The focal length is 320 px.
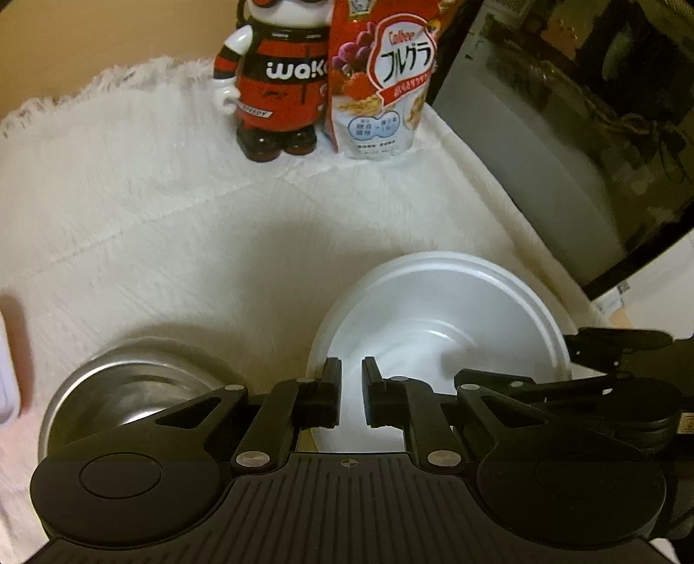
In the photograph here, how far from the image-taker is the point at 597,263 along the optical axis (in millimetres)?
281

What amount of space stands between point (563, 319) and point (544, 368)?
21.3 cm

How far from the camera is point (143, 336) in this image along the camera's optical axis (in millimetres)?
226

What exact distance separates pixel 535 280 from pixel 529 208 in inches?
3.46

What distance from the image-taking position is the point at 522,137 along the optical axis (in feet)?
1.05

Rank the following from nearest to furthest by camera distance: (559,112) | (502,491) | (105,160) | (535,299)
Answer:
(502,491)
(535,299)
(105,160)
(559,112)

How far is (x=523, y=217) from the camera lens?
34.0 centimetres

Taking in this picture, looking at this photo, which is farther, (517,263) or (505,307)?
(517,263)

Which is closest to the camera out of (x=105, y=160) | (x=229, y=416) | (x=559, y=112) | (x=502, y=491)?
(x=502, y=491)

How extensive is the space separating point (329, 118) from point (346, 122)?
0.02m

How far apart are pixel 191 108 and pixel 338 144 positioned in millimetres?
179

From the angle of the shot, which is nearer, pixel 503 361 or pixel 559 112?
pixel 503 361

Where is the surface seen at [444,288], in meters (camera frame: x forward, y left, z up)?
(0.181, -0.055, -0.002)

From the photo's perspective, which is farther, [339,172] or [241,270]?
[339,172]

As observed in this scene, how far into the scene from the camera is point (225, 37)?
0.27m

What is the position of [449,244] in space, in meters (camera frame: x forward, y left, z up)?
(0.346, -0.111, 0.045)

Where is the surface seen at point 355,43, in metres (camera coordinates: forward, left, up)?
(0.223, -0.006, 0.208)

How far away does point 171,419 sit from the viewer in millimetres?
71

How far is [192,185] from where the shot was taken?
0.29 m

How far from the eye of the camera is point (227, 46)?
21.0 centimetres

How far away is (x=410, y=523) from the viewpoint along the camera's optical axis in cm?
4.3

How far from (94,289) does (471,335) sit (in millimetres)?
310

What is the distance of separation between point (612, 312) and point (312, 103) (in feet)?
1.64
